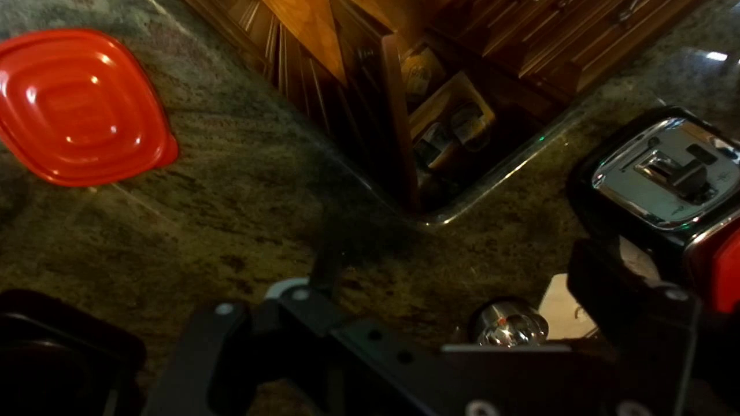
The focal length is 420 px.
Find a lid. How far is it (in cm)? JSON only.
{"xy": [81, 107], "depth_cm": 43.8}
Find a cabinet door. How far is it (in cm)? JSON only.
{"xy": [399, 115], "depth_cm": 55.7}
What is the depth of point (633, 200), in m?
0.497
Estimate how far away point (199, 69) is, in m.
0.440
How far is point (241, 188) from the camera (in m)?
0.517
